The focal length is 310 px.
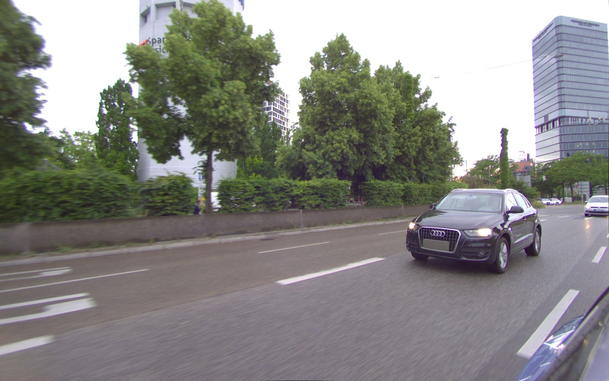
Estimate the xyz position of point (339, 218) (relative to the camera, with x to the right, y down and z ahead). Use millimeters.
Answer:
(2113, 1628, 17060)

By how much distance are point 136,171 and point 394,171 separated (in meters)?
36.3

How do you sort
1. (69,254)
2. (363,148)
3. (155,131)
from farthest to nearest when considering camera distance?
1. (363,148)
2. (155,131)
3. (69,254)

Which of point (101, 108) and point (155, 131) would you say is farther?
point (101, 108)

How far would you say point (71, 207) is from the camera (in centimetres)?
972

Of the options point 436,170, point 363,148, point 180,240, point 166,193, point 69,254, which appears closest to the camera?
point 69,254

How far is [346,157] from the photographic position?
20.2 metres

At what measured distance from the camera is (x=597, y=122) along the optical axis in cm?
4081

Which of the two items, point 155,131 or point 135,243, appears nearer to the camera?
point 135,243

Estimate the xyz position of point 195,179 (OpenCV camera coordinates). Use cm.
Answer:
(-421, -30, 1265)

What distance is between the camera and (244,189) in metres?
13.7

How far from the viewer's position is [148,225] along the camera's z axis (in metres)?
10.6

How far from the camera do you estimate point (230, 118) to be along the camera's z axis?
12.5 metres

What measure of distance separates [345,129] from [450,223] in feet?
48.1

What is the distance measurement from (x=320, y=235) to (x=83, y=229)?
26.3 ft

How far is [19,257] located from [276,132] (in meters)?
41.4

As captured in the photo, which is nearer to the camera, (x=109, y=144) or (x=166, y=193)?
(x=166, y=193)

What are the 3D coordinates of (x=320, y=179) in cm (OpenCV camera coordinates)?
(113, -42, 1752)

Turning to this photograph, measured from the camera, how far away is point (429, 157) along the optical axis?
89.7 feet

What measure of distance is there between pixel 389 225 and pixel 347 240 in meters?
7.01

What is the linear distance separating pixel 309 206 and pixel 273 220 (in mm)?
3306

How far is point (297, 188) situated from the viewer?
16345 mm

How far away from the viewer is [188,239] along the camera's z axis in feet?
35.9
